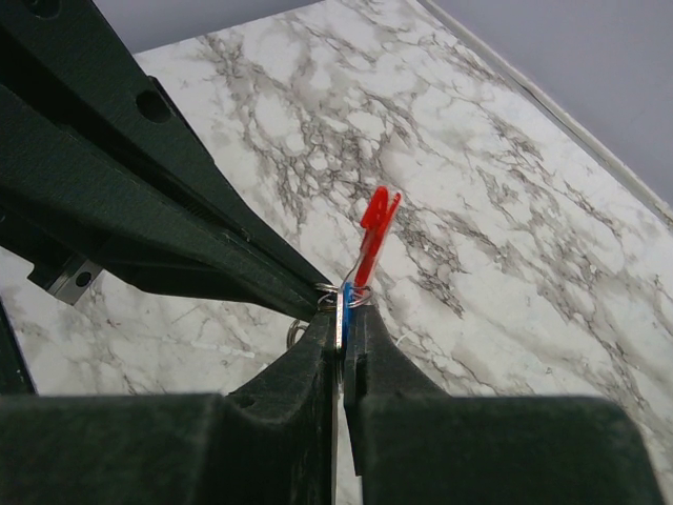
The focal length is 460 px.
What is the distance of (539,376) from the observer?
452 millimetres

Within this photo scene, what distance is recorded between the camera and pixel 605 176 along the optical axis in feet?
1.97

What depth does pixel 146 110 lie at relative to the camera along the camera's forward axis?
131 millimetres

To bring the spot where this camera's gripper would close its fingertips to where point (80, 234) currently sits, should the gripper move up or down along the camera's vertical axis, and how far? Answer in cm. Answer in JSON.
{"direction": "up", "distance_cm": 2.5}

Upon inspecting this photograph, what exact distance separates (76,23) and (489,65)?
70.3cm

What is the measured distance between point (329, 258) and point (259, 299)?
34.8 cm

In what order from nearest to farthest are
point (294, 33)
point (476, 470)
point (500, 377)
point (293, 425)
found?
point (476, 470)
point (293, 425)
point (500, 377)
point (294, 33)

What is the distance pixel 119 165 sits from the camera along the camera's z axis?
12.6 cm

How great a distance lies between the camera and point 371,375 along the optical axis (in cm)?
8.7

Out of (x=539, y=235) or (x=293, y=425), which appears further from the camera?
(x=539, y=235)

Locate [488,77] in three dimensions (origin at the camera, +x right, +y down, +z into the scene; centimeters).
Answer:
(23.5, -27.0, 68.7)

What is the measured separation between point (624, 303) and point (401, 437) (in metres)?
0.57

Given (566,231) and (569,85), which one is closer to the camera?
(566,231)

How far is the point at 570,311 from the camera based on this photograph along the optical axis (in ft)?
1.61

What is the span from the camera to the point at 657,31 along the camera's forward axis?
0.52m

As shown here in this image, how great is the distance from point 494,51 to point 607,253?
389 mm

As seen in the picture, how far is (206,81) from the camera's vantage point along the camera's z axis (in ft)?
2.07

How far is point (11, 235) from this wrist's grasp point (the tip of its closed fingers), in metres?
0.11

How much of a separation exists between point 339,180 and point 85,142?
0.45m

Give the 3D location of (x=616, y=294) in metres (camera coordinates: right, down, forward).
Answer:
(0.328, 0.049, 0.507)

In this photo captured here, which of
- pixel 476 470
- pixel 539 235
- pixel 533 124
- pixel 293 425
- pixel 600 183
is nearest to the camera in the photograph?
pixel 476 470

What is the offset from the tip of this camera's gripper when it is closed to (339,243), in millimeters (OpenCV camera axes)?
(0, -29, 367)

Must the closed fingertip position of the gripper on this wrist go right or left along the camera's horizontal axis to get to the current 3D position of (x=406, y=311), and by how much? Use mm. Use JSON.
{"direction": "right", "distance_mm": 70}

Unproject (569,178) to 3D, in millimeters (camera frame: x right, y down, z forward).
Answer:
(315, -100, 593)

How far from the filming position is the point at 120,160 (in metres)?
0.13

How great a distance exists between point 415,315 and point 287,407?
422mm

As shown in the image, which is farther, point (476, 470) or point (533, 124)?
point (533, 124)
